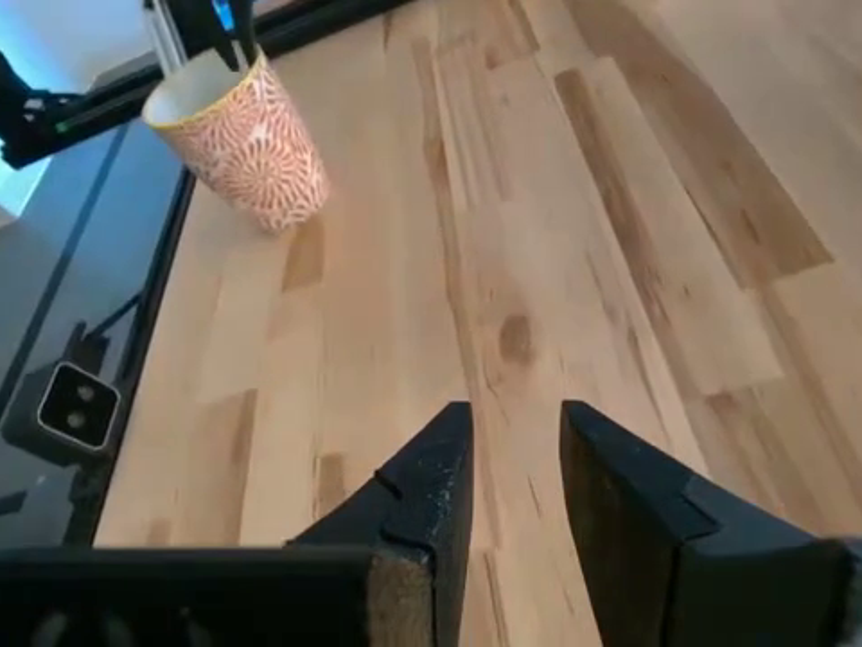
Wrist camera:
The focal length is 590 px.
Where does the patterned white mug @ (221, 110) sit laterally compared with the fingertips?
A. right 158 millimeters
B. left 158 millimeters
B

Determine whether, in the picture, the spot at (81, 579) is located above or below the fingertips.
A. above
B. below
B

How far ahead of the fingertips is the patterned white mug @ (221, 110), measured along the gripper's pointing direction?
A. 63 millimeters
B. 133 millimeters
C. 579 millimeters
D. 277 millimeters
D

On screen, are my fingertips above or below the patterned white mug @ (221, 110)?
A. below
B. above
A

